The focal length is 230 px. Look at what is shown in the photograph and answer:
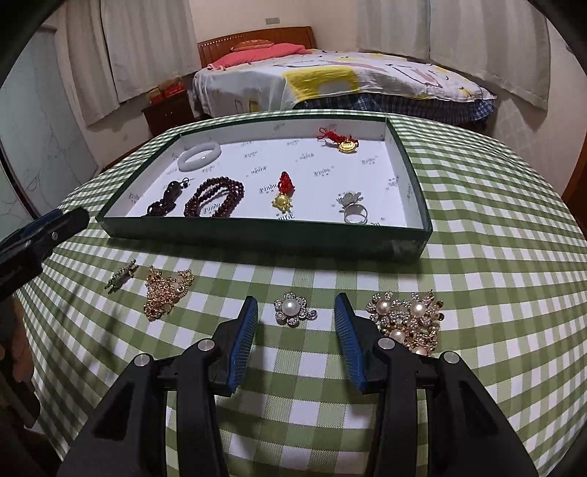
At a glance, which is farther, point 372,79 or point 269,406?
point 372,79

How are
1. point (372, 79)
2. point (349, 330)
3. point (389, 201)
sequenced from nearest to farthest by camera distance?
point (349, 330) → point (389, 201) → point (372, 79)

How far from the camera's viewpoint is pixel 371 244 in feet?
0.45

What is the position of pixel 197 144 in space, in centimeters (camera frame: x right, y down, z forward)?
(-16.5, -17.0, 32.4)

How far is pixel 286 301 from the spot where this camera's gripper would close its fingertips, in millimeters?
9

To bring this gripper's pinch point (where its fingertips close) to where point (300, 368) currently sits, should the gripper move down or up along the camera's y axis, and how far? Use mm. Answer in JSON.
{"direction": "down", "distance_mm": 32}

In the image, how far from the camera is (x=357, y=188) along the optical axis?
0.20 m

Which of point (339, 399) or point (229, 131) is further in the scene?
point (229, 131)

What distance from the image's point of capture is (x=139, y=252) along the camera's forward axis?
0.19 m

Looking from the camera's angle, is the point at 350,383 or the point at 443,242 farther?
the point at 443,242

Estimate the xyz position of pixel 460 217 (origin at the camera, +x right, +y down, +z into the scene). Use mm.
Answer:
(155, -27, 171)

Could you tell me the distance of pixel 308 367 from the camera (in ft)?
0.37

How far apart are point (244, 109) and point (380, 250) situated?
0.81 meters

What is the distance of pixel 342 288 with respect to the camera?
0.14 metres

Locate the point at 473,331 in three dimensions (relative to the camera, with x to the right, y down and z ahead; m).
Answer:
(0.118, 0.057, 0.107)

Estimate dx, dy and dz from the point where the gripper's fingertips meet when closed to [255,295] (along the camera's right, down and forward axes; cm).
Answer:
(-2.9, -0.3, 1.8)

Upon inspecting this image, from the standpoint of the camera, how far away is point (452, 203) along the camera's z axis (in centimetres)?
18.3

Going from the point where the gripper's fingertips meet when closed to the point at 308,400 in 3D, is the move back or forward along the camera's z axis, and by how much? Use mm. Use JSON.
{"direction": "back", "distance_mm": 29}

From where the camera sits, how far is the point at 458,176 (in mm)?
212

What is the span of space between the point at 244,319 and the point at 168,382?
0.05m

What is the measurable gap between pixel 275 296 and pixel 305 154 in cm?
18.5

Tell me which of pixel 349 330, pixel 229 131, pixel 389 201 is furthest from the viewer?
pixel 229 131

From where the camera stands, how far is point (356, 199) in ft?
0.58

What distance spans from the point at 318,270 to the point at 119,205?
26.1 centimetres

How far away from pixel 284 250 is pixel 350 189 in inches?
3.64

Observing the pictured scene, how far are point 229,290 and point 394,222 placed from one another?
138mm

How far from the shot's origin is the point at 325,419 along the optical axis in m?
0.09
